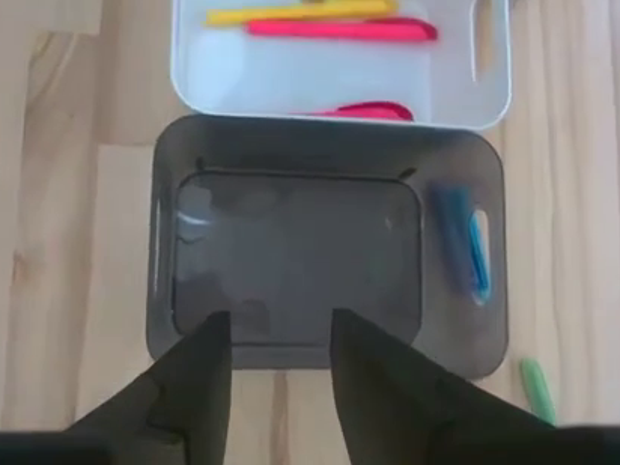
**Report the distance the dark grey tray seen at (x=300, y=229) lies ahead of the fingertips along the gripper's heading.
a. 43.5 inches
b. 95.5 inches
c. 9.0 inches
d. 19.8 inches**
c

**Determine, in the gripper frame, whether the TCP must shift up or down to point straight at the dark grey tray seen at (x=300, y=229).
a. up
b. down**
b

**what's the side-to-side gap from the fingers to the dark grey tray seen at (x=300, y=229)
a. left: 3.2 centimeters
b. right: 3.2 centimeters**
b

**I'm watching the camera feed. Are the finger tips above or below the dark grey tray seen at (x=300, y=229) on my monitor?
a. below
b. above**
a

